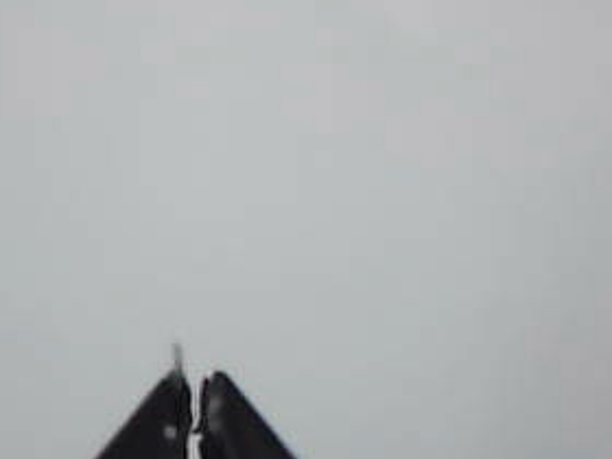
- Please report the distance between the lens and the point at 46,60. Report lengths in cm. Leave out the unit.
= 73.9
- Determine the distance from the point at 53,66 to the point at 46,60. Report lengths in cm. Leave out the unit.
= 0.7
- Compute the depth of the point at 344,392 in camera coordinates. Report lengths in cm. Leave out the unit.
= 82.6
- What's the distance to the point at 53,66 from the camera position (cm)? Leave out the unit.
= 74.1
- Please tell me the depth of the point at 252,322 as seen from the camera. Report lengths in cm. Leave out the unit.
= 80.0
